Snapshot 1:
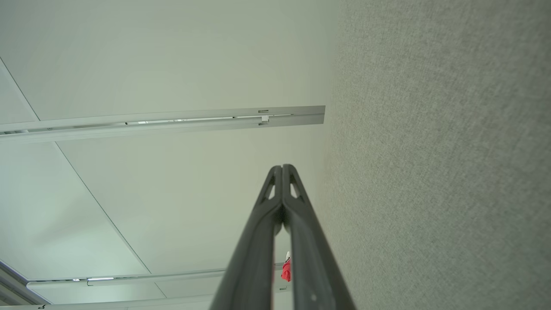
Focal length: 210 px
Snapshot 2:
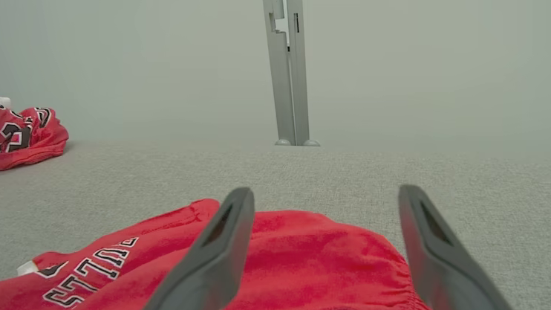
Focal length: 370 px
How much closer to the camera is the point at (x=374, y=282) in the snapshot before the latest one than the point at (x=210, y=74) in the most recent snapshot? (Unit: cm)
56.5 cm

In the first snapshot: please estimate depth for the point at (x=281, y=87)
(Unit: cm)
70.0 cm

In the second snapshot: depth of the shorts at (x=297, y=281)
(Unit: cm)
19.8 cm

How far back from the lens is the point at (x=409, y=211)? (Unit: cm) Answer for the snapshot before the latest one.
18.0 cm

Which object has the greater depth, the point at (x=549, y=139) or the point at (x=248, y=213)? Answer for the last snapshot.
the point at (x=549, y=139)

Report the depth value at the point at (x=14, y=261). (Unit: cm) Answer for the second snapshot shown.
32.1 cm

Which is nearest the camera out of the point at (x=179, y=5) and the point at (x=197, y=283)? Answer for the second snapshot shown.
the point at (x=197, y=283)

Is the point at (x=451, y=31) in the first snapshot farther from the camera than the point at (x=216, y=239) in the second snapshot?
yes

